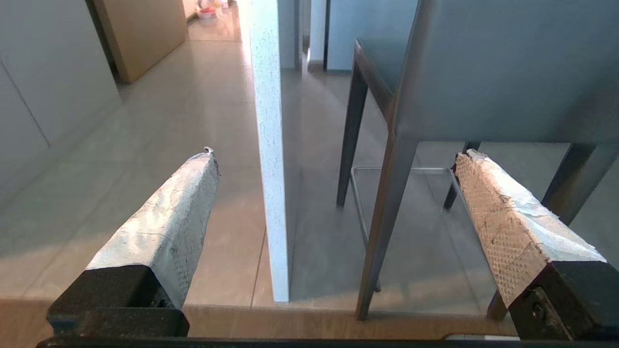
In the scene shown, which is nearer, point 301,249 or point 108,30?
point 301,249

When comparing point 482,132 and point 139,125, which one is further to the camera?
point 139,125

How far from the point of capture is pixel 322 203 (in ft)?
3.674

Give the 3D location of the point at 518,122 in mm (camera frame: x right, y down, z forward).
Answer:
(301, -74, 447)

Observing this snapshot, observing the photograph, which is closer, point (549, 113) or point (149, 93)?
point (549, 113)

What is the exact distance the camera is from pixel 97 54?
148.3 cm

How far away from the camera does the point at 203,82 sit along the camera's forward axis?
1.970 meters

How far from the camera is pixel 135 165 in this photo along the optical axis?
1270mm

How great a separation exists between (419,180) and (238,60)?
1685mm

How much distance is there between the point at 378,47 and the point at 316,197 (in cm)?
59.1

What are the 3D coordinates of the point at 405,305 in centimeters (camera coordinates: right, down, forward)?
(25.4, 34.7, 81.5)

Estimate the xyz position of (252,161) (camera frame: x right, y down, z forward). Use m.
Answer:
(-0.235, -0.050, 1.308)

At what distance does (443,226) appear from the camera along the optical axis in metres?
1.044

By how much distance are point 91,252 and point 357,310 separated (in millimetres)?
798

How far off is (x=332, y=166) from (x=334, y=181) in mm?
101

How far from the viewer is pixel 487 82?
408 mm

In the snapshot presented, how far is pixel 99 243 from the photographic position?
957mm

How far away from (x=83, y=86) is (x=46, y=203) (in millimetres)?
605

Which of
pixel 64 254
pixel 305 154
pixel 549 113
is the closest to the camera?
pixel 549 113

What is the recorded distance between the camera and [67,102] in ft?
4.336

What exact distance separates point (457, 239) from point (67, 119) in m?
1.609

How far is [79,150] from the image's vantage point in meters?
1.341

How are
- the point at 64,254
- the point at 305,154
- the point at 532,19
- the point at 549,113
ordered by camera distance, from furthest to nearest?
the point at 305,154, the point at 64,254, the point at 549,113, the point at 532,19
